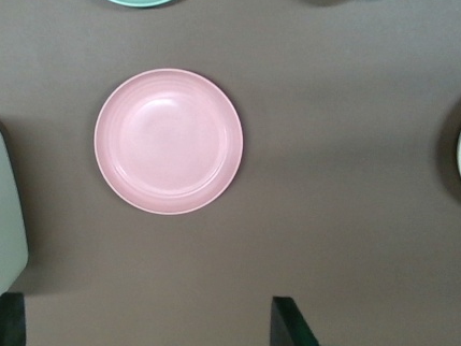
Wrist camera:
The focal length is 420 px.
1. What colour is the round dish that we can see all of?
Light pink
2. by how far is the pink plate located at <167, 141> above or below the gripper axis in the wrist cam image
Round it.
Up: 0.05 meters
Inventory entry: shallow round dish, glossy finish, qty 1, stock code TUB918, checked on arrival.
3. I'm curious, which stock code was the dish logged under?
The dish was logged under stock code TUB918.
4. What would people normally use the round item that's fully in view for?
Holding or serving food
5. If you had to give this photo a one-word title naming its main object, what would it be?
Plate
